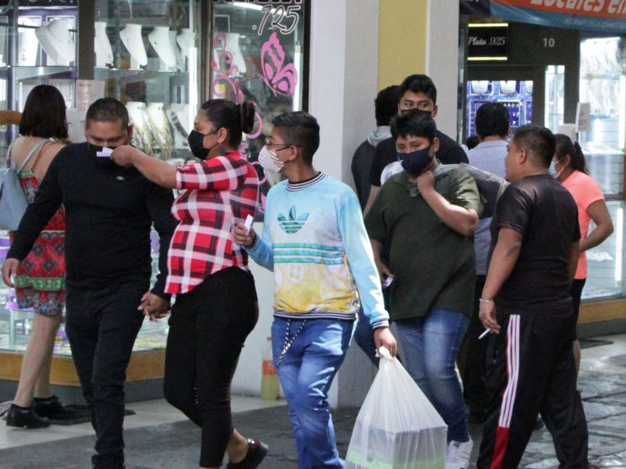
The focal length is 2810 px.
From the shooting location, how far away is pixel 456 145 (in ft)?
49.7

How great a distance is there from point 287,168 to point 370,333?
2.19 metres

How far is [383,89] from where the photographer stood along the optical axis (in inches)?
678

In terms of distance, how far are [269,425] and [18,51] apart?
3.10m

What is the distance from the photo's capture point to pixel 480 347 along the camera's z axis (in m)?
16.7

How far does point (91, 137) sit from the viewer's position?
1296 cm

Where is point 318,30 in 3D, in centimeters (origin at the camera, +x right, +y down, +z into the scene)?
(3, -127, 1752)

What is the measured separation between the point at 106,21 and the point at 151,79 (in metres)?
0.69

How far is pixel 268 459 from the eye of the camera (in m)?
14.7

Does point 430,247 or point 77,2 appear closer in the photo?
point 430,247

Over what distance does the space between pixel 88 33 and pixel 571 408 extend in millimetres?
6073

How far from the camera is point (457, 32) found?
19.1m

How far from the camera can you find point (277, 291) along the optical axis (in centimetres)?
1214

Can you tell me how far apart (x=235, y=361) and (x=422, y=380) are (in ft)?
4.80

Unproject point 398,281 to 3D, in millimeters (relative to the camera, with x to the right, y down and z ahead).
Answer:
(415, 230, 13611)

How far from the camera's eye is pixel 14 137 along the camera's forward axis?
59.1 feet

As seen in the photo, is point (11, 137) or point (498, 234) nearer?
point (498, 234)

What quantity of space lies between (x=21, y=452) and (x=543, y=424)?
3.58 m

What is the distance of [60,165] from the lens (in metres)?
13.1

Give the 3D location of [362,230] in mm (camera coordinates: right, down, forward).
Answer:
(211, -16, 11983)

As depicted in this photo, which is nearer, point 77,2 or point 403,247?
point 403,247
